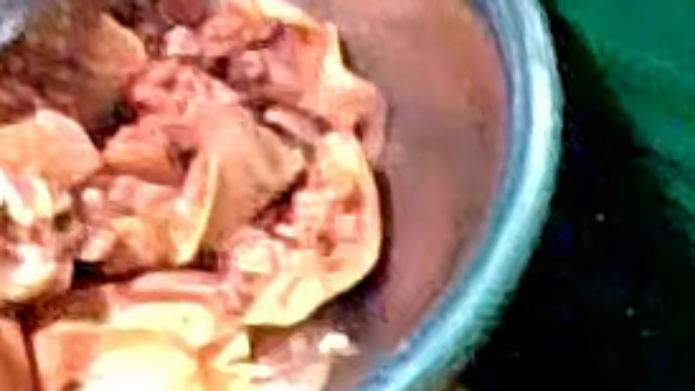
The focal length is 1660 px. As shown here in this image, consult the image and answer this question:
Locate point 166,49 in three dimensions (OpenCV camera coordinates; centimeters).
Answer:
(-12.2, -9.8, 111.4)

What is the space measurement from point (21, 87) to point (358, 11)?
0.25 m

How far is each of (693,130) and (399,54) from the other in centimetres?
22.6

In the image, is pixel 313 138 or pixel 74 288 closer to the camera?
pixel 74 288

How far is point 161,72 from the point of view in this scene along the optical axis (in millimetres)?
1075

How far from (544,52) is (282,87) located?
0.21 m

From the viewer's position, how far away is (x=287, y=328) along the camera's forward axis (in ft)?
3.39

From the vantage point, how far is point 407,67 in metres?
1.18

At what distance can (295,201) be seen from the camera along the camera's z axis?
101.5 cm

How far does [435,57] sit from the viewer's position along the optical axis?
1.17m

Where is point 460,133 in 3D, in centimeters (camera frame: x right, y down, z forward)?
(8.1, -4.4, 119.2)

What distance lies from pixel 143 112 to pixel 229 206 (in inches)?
3.54

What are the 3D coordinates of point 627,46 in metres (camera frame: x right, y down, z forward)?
(0.179, -0.095, 1.068)

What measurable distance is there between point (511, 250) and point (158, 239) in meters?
0.24

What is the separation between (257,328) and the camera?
1.01 m

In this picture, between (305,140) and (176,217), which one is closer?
(176,217)

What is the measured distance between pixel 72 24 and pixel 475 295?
428mm

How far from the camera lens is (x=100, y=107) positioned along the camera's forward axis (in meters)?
1.07

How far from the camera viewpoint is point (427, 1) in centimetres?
115.8

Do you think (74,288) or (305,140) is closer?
(74,288)

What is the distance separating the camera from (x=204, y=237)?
39.76 inches
